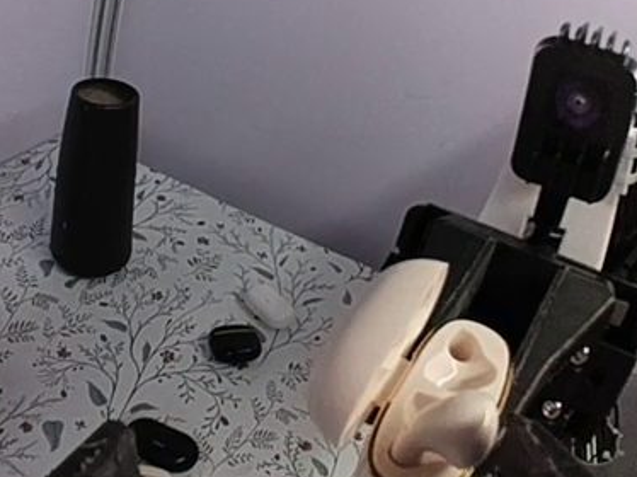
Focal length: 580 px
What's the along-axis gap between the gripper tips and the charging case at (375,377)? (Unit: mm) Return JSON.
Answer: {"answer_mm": 13}
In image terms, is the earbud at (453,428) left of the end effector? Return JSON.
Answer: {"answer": false}
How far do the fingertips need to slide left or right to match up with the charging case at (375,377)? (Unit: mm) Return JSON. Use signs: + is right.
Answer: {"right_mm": 10}
